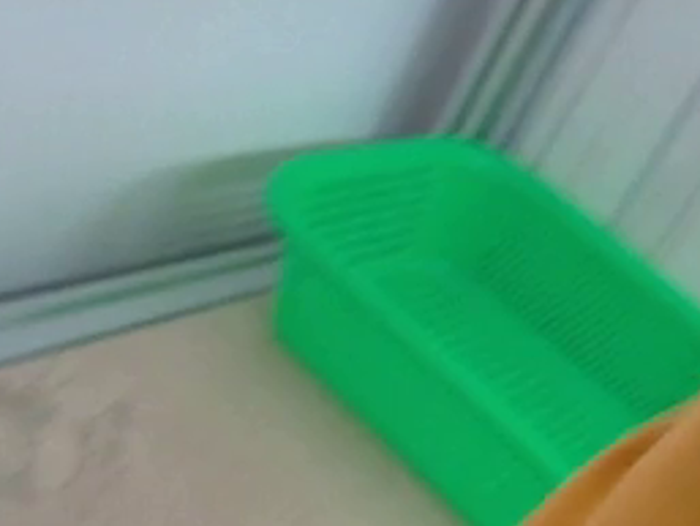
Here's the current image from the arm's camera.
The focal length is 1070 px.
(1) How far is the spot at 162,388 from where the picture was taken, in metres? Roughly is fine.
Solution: Depth: 0.60 metres.
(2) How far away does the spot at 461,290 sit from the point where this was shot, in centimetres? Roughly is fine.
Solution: Close to 79 centimetres.
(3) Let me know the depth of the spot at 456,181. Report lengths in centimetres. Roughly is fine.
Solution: 77 centimetres.
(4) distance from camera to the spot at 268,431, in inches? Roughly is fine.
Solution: About 24 inches.
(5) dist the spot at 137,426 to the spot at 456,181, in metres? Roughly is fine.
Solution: Straight line: 0.31 metres.
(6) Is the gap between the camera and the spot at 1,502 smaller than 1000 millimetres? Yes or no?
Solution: yes
